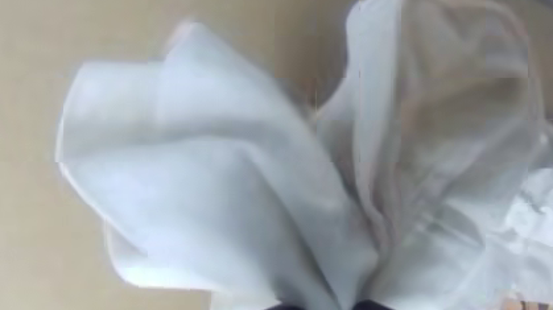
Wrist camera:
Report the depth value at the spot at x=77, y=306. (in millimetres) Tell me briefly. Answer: The spot at x=77, y=306 appears at a camera distance of 231 mm.
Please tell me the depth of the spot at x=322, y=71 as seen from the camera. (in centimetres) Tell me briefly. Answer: The spot at x=322, y=71 has a depth from the camera of 34.1 cm.
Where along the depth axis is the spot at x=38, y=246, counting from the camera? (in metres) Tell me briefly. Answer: The distance from the camera to the spot at x=38, y=246 is 0.230 m.
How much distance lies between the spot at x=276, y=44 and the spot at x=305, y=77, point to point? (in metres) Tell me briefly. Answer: The spot at x=276, y=44 and the spot at x=305, y=77 sit about 0.033 m from each other.
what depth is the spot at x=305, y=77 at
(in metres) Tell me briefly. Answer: Relative to the camera, the spot at x=305, y=77 sits at a depth of 0.333 m.
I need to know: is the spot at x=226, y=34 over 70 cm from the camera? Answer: no
